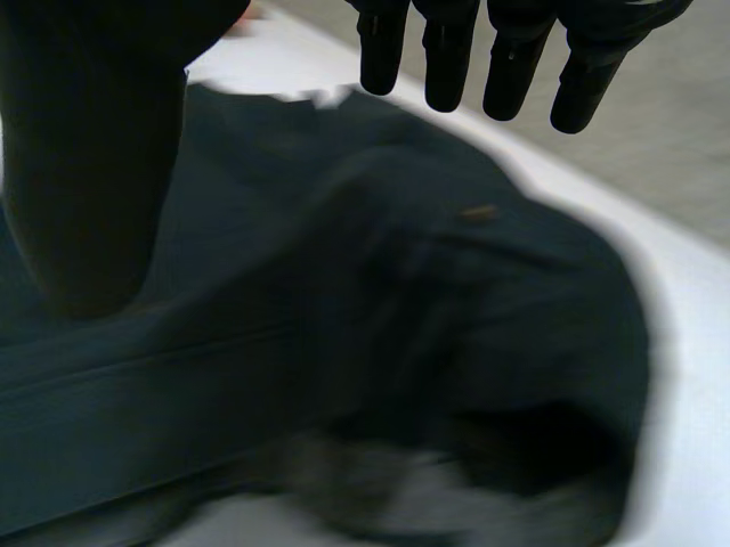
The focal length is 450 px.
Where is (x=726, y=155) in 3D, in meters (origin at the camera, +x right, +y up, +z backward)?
(0.489, 0.153, -0.596)

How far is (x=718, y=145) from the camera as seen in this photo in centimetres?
59.5

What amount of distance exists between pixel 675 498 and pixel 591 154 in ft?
1.782

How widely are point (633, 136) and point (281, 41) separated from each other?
529 mm

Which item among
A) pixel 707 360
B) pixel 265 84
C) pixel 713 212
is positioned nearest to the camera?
pixel 707 360

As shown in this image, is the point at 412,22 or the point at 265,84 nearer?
the point at 265,84

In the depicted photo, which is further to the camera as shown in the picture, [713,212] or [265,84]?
[713,212]

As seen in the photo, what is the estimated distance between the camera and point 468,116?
692mm

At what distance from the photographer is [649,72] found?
1.965 ft

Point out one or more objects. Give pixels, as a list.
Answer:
- dark cloth (376, 343)

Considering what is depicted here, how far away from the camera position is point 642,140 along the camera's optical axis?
63.7 cm

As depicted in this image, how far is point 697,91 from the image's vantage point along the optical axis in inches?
22.94

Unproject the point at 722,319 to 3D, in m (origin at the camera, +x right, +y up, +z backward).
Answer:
(0.370, -0.051, -0.456)

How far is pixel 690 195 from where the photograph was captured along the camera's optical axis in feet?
2.084

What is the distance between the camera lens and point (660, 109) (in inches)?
24.05

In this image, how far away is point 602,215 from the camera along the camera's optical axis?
0.558 meters

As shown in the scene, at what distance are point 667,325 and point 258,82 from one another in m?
0.490

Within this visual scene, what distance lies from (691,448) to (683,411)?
3.2 centimetres
